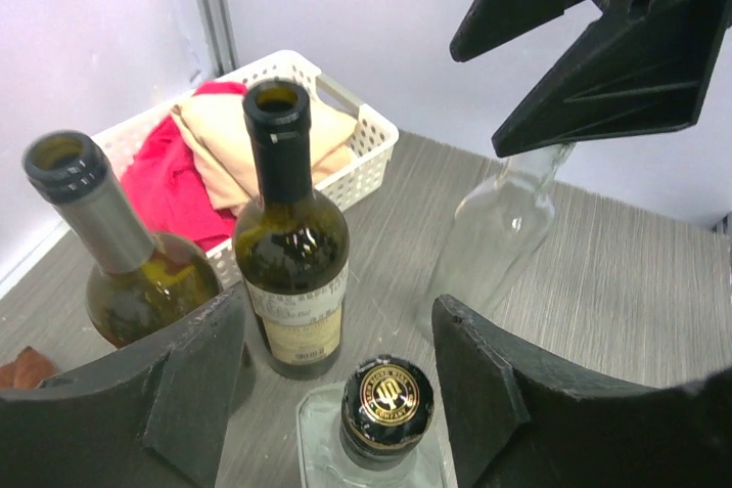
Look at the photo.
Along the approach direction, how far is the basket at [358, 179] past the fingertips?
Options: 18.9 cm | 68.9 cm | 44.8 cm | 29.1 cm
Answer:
29.1 cm
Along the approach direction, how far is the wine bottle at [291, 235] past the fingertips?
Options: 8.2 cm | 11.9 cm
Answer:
8.2 cm
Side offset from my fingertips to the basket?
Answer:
Right 1.8 cm.
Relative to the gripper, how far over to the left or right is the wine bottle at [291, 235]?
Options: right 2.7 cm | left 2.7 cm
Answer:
left 2.7 cm
